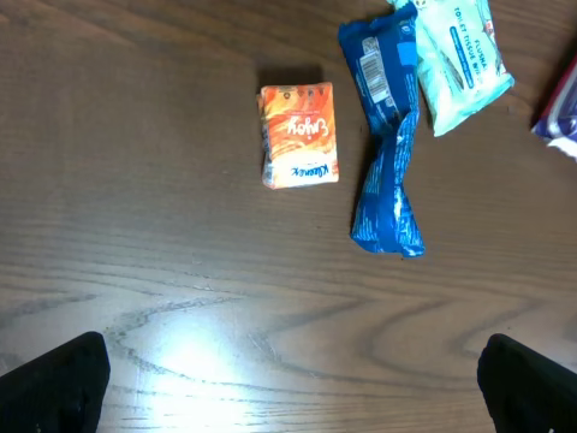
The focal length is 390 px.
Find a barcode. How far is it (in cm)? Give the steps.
Position in the image: (373, 66)
Edges: (368, 53), (382, 100)
Size in the image = √((382 − 368)² + (100 − 53)²) = 49 px
Real size ≈ 3.6 cm
Depth = focal length × real size ÷ size in the image = 390 × 3.6 ÷ 49 = 28.7 cm
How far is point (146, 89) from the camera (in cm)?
28.0
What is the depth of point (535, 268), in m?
0.39
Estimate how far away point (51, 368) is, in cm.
7.8
